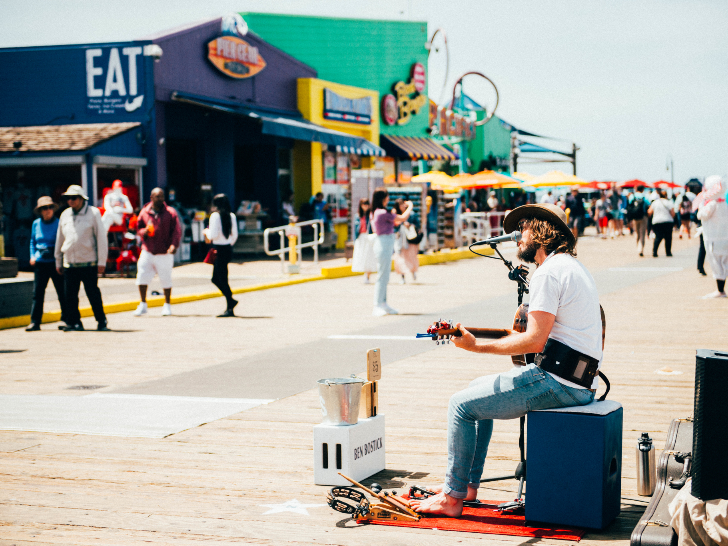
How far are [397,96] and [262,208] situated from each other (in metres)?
10.7

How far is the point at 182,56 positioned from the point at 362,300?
1109cm

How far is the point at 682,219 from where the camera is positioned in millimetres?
37360

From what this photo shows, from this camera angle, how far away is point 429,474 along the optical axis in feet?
17.4

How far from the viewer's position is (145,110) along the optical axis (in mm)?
22208

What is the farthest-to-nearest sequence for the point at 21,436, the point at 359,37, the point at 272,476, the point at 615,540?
the point at 359,37
the point at 21,436
the point at 272,476
the point at 615,540

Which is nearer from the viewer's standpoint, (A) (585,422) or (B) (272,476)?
(A) (585,422)

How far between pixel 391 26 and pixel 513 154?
2042 centimetres

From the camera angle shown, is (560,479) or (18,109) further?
(18,109)

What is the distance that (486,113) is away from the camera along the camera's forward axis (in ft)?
161

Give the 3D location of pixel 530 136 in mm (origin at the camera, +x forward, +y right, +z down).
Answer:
(61310, 11698, -9631)

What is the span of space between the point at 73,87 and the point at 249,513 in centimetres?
2021

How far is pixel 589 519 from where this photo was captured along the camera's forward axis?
423 cm

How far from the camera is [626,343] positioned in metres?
10.1

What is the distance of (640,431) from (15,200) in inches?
754

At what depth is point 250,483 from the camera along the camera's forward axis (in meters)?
5.19

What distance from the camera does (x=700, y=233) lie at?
597 inches

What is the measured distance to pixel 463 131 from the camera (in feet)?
140

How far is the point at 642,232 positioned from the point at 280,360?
1894 centimetres

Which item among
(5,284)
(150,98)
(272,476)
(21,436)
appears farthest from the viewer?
(150,98)

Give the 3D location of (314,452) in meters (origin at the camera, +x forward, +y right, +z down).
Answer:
(5.07, -0.29, 1.04)

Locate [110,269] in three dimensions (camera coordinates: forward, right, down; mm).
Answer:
(20277, -5847, -78)
